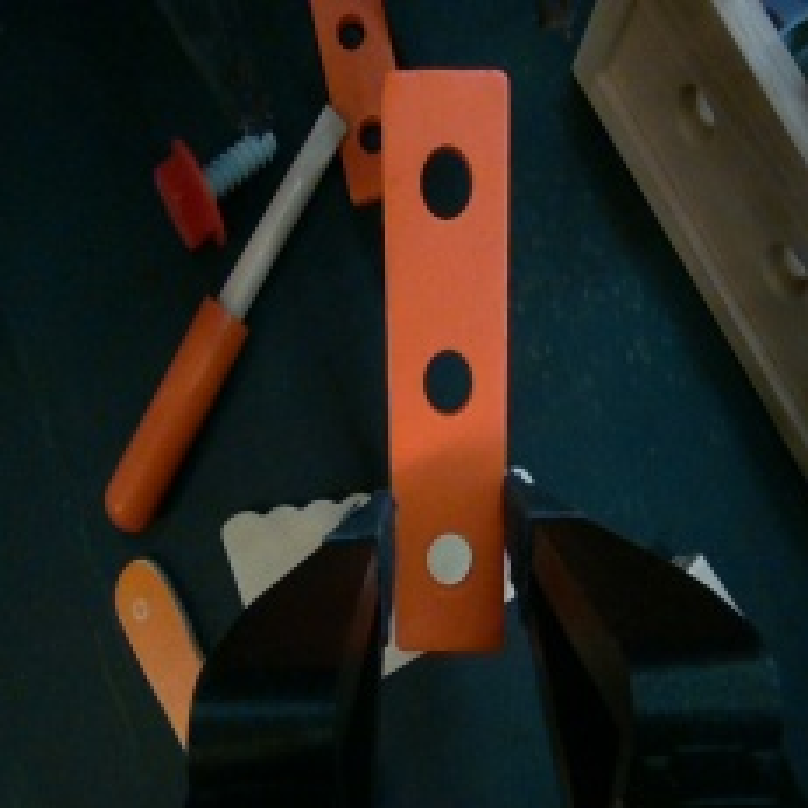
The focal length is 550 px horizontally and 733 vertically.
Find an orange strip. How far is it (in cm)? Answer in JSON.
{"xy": [445, 281], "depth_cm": 13.2}
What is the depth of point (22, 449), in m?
0.22
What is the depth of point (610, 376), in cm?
22.6
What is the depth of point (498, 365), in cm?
13.4
